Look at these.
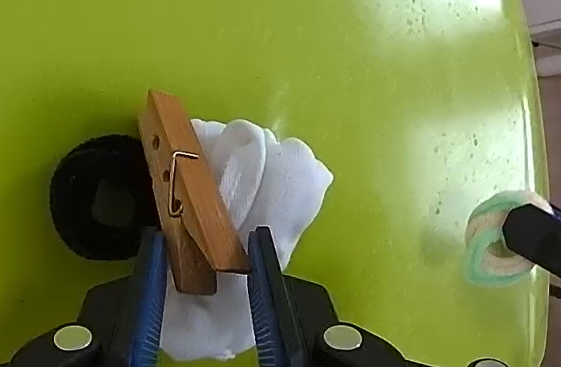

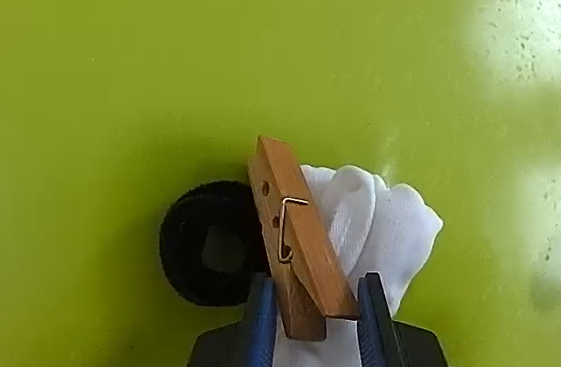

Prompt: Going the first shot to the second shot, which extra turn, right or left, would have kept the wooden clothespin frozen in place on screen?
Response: right

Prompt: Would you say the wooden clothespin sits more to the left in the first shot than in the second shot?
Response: yes

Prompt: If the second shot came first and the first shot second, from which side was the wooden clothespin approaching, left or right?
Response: right

